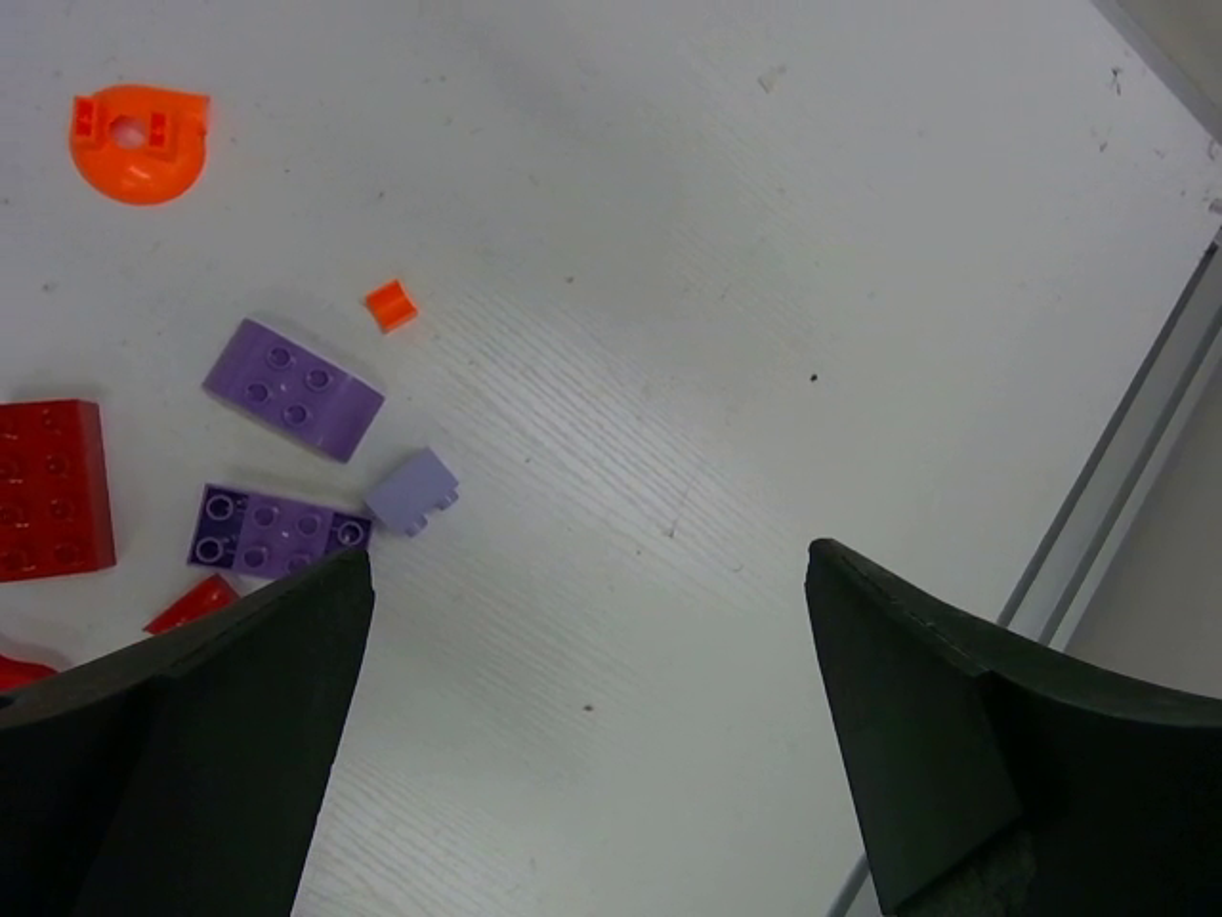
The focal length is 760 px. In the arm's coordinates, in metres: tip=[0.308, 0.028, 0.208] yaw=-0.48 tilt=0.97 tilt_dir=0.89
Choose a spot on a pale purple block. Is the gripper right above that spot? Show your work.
Pale purple block: at (264, 373)
Going straight down, the gripper lands at: (486, 538)
Gap right in the picture ≈ -0.087 m
Gap up in the picture ≈ 0.065 m
Picture right, in the arm's axes = (cos(yaw), sin(yaw)) = (cos(-0.48), sin(-0.48)) = (0.887, -0.462)
Picture up, in the arm's axes = (-sin(yaw), cos(yaw)) = (0.462, 0.887)
Move = gap right · picture right + gap up · picture up = -0.087 · (0.887, -0.462) + 0.065 · (0.462, 0.887) = (-0.047, 0.098) m
Target = tip + move = (0.308, 0.028) + (-0.047, 0.098) = (0.261, 0.126) m
Distance to move = √((-0.047)² + 0.098²) = 0.109 m
Lined up (within 0.02 m)? 0.109 ≥ 0.02, so no
